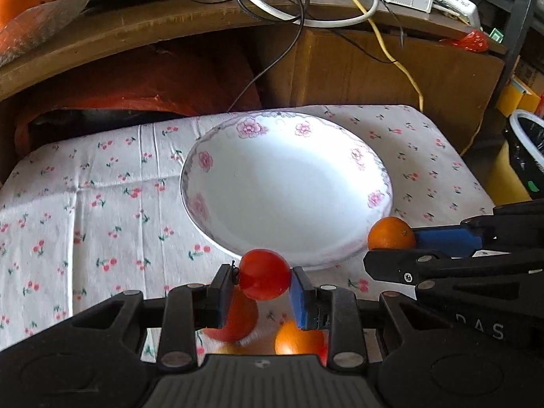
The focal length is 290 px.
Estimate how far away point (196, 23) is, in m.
0.228
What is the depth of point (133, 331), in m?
0.072
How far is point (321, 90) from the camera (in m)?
0.346
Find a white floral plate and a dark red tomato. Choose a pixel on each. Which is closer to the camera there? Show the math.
White floral plate: pixel (291, 184), depth: about 27.6 cm
Dark red tomato: pixel (264, 272), depth: about 14.2 cm
Compare the depths: 14.2 < 27.6
Closer to the camera: dark red tomato
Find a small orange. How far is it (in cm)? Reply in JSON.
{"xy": [389, 233], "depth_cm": 15.8}
